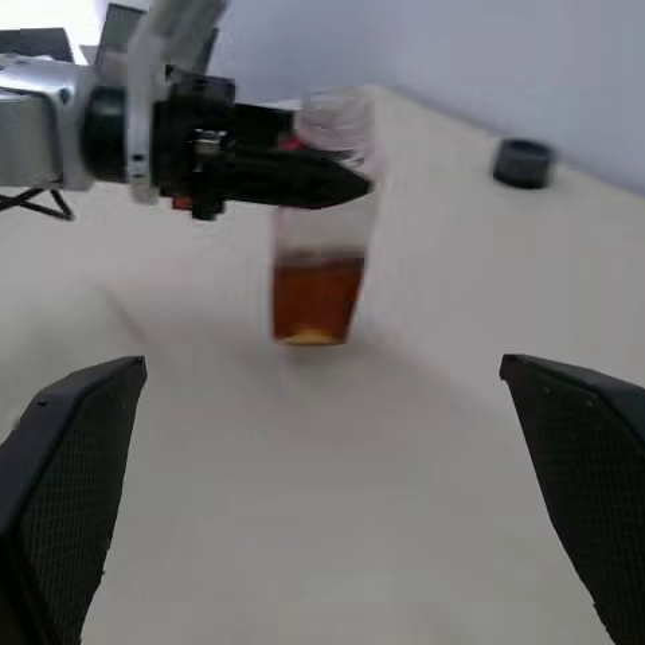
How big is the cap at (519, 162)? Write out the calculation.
Actual span: about 6.1 cm
Edges: (498, 156), (549, 171)
Apparent span = sqrt((549 - 498)^2 + (171 - 156)^2) = 53 px
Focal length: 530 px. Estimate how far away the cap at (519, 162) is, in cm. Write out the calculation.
Distance from the camera = focal length * actual span / apparent span = 530 * 6.1 / 53 = 61.0 cm
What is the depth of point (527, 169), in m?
0.608
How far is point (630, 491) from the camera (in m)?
0.067
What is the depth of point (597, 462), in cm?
7.5
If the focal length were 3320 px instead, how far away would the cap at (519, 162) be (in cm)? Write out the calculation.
Distance from the camera = focal length * actual span / apparent span = 3320 * 6.1 / 53 = 382.1 cm
